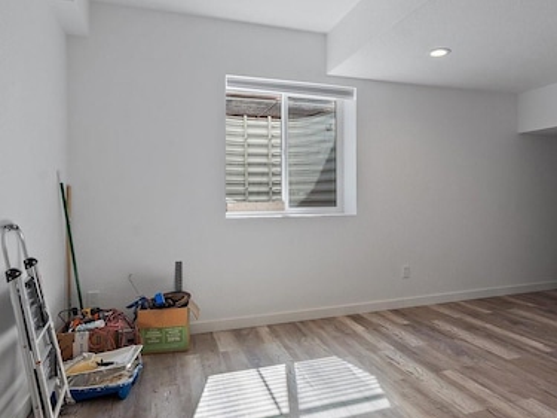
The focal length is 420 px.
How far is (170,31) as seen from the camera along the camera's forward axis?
347 centimetres

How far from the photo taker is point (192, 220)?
3.53 metres

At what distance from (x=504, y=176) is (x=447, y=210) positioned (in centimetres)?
86

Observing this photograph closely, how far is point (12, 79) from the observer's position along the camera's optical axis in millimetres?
2150

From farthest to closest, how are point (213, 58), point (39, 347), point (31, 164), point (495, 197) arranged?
point (495, 197)
point (213, 58)
point (31, 164)
point (39, 347)

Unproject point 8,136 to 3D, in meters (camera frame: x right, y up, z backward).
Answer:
(-1.23, 0.33, -2.09)

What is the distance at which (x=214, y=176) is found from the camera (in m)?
3.58

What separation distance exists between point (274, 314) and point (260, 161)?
1.38 metres

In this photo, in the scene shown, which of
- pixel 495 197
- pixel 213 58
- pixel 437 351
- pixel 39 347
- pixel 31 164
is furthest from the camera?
pixel 495 197

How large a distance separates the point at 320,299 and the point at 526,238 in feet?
8.52

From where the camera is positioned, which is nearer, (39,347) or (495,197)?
(39,347)

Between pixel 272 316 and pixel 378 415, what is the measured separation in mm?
1703

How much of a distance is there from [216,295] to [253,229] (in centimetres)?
62

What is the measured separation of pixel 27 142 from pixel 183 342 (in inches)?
65.2

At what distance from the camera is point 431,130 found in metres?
4.24

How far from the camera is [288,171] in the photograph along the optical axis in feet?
13.1

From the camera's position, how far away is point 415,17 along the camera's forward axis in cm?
256

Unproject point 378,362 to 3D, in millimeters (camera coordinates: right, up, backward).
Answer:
(675, -1023, -2785)

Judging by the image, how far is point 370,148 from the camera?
4.02 meters

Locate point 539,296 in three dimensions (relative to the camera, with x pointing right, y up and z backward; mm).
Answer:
(2880, -963, -4393)

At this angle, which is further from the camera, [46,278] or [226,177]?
[226,177]

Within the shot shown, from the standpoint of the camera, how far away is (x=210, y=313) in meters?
3.59

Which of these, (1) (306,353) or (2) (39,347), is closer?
(2) (39,347)
